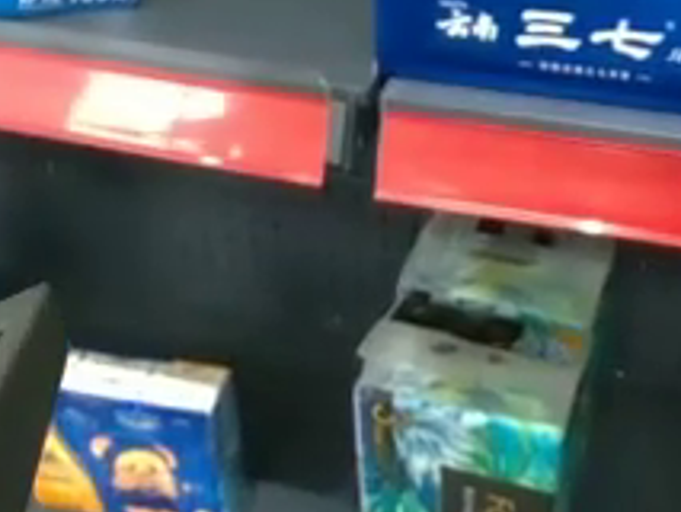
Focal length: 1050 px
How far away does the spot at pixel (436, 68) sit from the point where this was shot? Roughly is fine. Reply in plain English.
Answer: Its depth is about 19 inches.
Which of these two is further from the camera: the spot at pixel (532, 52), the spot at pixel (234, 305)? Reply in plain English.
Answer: The spot at pixel (234, 305), I'd say.
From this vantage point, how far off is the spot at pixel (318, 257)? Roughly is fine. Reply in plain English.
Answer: The depth is 36 inches.
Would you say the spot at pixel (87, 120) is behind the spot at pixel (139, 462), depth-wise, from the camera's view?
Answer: No
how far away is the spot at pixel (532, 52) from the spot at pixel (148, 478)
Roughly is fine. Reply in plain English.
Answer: ~17 inches
